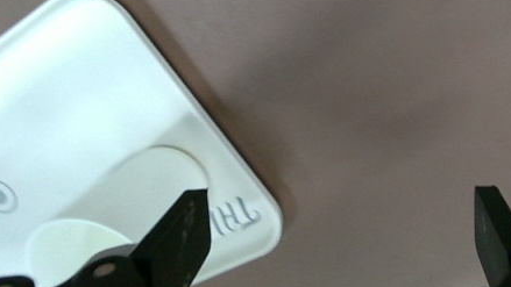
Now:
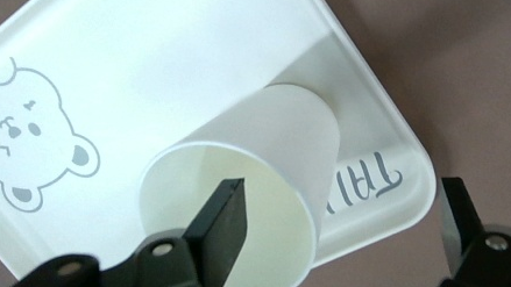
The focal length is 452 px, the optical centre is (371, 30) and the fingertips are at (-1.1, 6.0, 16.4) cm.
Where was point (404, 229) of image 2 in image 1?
[262, 255]
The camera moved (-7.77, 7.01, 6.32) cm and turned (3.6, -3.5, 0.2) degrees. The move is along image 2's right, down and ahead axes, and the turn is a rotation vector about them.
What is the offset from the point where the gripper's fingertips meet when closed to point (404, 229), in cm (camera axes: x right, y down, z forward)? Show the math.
Same point in image 1: (262, 255)
Lens distortion: small
Without the rotation = (262, 255) rotated by (-3.6, 3.5, -0.2) degrees = (288, 289)
Parallax in x = 288 - 404 = -116 px
Pixels from centre = 288 - 371 = -83 px
Depth = (focal length · move right - pixels from centre · move ahead) / parallax = (452 · (-7.77) - (-83) · 6.32) / (-116) = (-3512.04 - (-524.56)) / (-116) = -2987.48 / (-116) = 25.8 cm
Right of the camera = (x - centre x) · depth / focal length = (404 - 371) · 25.8 / 452 = 1.9 cm
Down from the camera = (y - centre y) · depth / focal length = (229 - 30) · 25.8 / 452 = 11.4 cm
Offset = (right, down, depth) - fingertips = (1.9, 11.4, 25.8) - (-1.1, 6.0, 16.4) = (3.0, 5.4, 9.4) cm
Between the fingers? no
